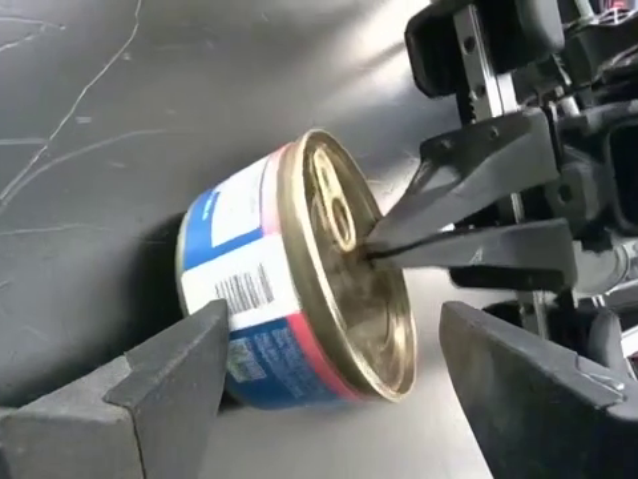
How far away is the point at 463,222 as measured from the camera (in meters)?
0.18

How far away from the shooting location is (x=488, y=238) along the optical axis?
16.4cm

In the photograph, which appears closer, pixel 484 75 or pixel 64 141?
pixel 64 141

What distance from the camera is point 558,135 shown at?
176 millimetres

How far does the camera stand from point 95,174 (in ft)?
0.41

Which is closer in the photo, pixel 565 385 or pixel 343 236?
pixel 565 385

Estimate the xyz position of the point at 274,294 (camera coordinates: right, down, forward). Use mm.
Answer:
(-11, 13, 104)

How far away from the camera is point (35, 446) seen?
0.04 meters

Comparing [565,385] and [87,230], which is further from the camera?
[87,230]

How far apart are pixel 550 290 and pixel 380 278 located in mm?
66

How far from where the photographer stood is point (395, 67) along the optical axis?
1.116ft

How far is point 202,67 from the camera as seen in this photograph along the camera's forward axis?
0.584ft

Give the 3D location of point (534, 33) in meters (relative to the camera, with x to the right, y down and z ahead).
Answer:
(0.079, -0.076, 0.162)

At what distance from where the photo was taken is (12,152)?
0.11 meters

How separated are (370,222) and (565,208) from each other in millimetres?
77

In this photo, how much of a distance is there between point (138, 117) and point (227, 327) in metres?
0.09

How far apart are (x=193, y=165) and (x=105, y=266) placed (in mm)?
53

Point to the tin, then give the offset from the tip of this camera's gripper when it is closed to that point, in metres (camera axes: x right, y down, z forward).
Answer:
(267, 306), offset (-0.017, -0.004, -0.005)
